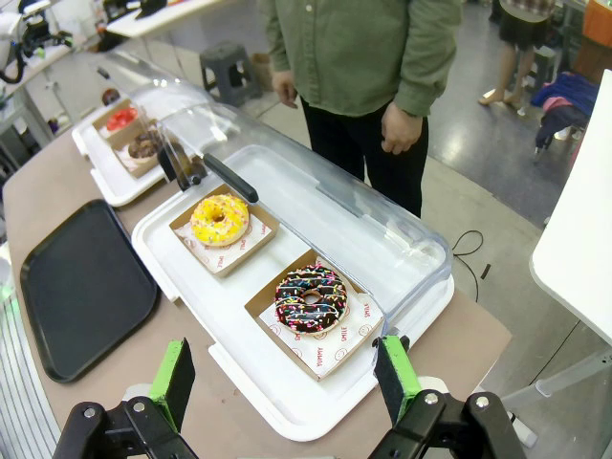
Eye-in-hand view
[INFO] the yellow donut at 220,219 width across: 4 in
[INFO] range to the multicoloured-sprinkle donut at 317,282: 17 in
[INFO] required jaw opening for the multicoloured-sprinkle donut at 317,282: 3 in
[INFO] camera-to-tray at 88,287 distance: 20 in
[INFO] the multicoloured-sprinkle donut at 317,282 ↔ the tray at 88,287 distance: 16 in
